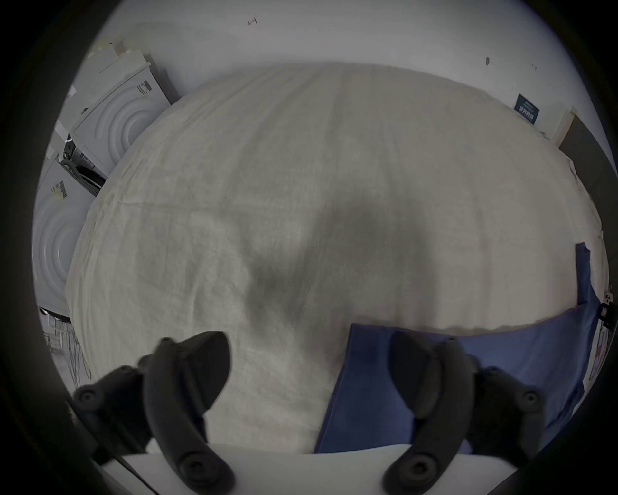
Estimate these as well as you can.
From the lens, the surface at (277, 165) is about 0.189 meters away.
The surface at (456, 280) is at a depth of 0.119 meters.
The surface at (189, 333) sits 0.134 meters from the camera.
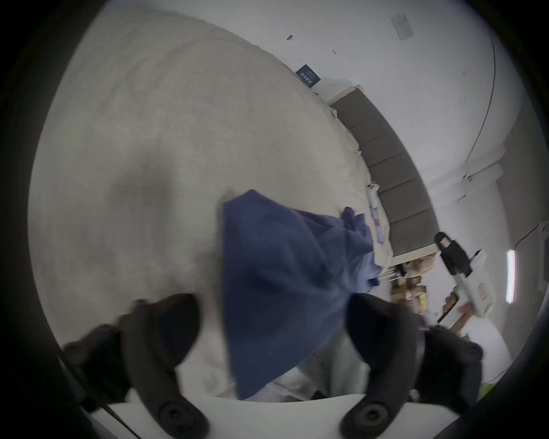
From the lens, the surface at (218, 335) is about 0.093 meters away.
The surface at (403, 149) is at a depth of 0.627 meters.
The surface at (250, 105) sits 0.213 meters from the camera.
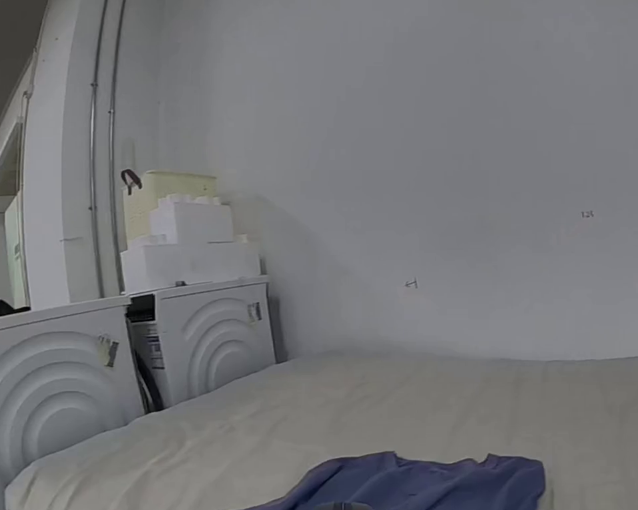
From the lens, the surface at (429, 255) is about 1.332 meters away.
The surface at (64, 494) is at a depth of 0.472 meters.
The surface at (41, 461) sits 0.601 meters from the camera.
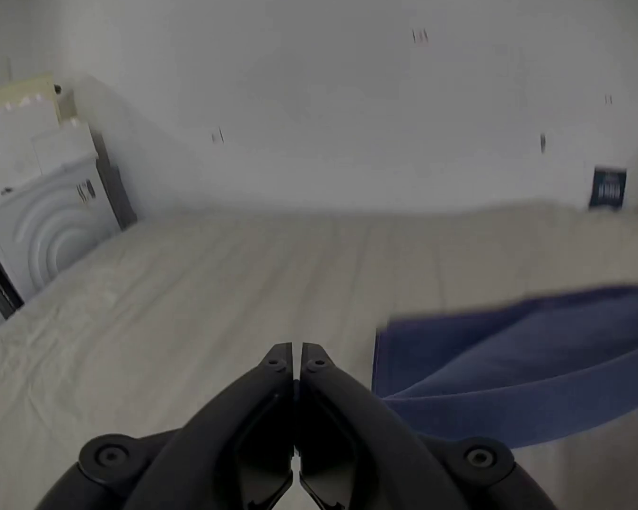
From the lens, the surface at (318, 280) is about 0.479 meters away.
The surface at (80, 317) is at a depth of 0.428 meters.
The surface at (523, 125) sits 0.521 meters from the camera.
